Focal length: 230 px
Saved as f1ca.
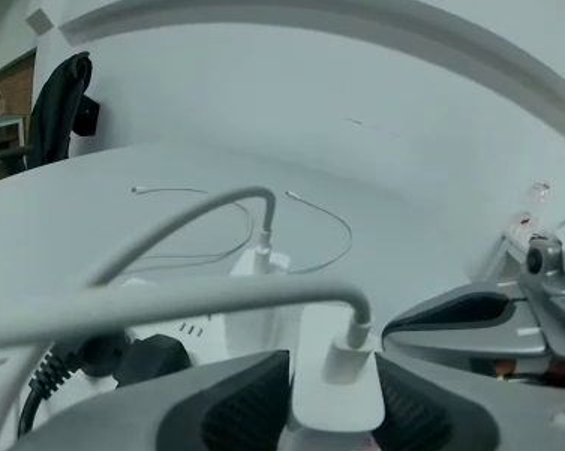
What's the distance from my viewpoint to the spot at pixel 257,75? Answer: 1017 millimetres
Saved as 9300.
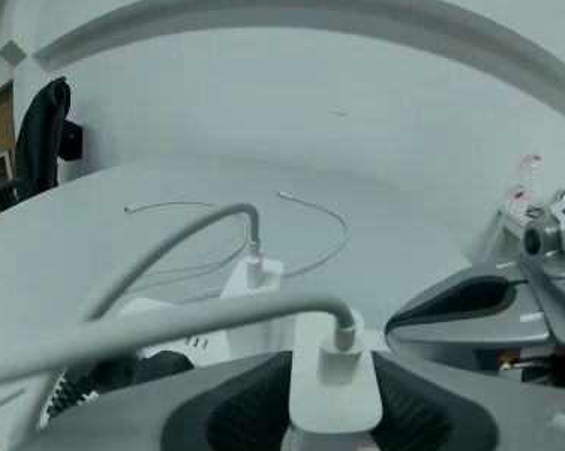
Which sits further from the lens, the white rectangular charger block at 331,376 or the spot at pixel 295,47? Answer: the spot at pixel 295,47
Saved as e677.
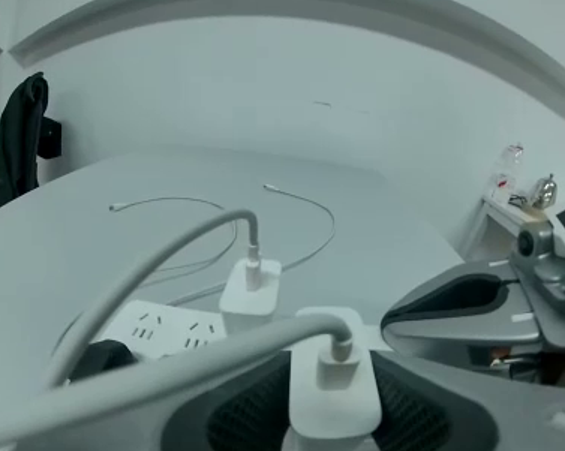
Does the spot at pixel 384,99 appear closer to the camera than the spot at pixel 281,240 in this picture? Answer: no
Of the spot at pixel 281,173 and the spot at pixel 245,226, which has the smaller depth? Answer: the spot at pixel 245,226
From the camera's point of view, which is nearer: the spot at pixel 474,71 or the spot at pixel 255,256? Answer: the spot at pixel 255,256
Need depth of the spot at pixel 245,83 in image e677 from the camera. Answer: 966 millimetres
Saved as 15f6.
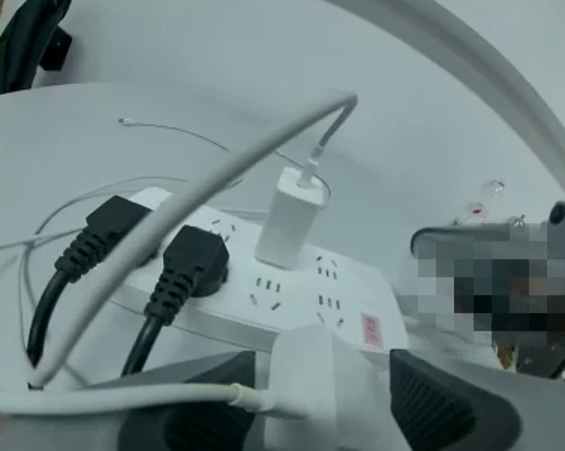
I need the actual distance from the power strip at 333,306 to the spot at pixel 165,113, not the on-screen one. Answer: 595 millimetres
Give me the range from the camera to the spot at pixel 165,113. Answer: 519 millimetres
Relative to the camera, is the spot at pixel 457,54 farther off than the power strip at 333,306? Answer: yes
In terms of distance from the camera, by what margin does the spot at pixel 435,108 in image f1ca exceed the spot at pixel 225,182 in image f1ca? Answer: 218 millimetres
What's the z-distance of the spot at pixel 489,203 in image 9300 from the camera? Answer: 810 millimetres
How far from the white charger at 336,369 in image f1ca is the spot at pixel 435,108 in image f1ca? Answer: 1090 millimetres
